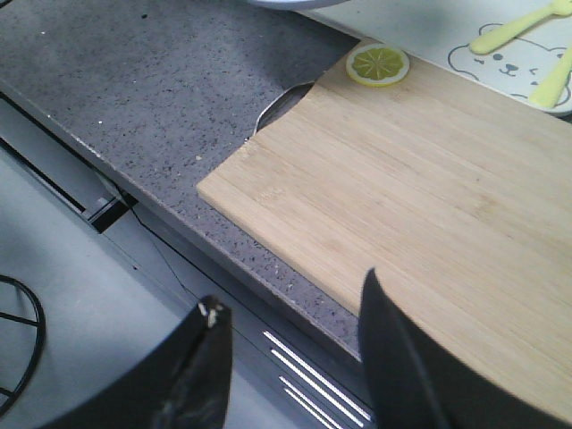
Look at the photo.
The difference in camera distance, the spot at pixel column 472, row 99 minus the spot at pixel column 556, row 362, is 12 cm.
Going straight from the spot at pixel column 450, row 34 to the spot at pixel column 441, row 37 covers 1 cm.
The distance between the camera and the spot at pixel column 87, row 54 comes out to 49 cm.
